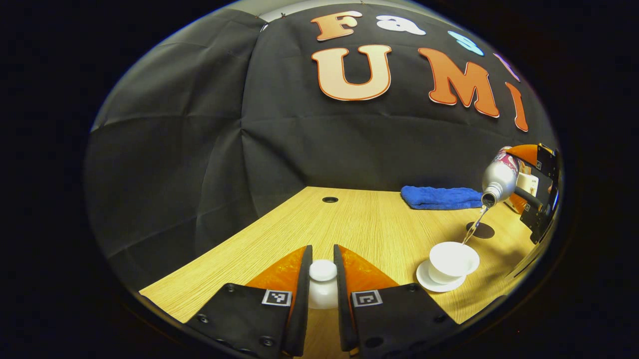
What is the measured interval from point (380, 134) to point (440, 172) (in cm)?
29.5

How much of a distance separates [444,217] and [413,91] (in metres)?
0.495

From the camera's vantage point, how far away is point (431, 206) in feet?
1.321

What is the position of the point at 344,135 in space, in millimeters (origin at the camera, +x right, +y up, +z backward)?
(96, 207, -581)

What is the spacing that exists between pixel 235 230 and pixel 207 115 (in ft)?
1.740

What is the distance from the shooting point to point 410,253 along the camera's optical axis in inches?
9.27

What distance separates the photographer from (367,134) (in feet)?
1.811

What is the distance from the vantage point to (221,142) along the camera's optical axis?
0.501 metres

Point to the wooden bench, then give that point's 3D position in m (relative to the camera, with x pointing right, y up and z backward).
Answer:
(360, 225), at (0.099, -0.117, -0.371)

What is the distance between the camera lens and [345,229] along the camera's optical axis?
35.4cm

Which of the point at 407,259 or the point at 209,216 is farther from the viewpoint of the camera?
the point at 209,216

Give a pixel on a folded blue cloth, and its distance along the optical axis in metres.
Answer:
(439, 197), 0.437 metres

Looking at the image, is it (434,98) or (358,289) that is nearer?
(358,289)

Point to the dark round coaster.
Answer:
(480, 230)

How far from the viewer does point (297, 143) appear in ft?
2.089

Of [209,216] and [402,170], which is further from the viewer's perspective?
[402,170]

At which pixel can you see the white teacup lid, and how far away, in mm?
(323, 284), 89 mm

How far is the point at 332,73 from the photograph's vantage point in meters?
0.504

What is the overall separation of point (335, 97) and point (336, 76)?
0.367 feet

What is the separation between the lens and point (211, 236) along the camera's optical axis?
46.7 centimetres

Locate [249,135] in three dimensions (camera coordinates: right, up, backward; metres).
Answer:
(-0.297, 0.227, -0.604)
